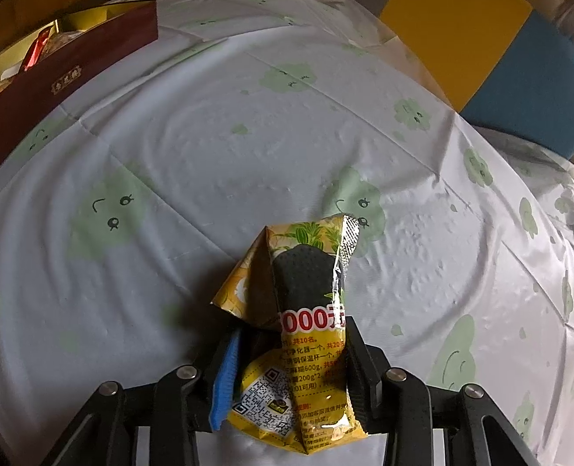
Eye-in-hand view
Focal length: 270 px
distance camera to the yellow snack packet at 292,318 (cm) = 9.3
the spot at 444,63 range from camera (cm) = 58.8
Euclidean the spot at 476,276–the yellow snack packet at 292,318 (cm) = 16.5
depth order the spot at 340,438 vs the spot at 476,276 - farther = spot at 476,276
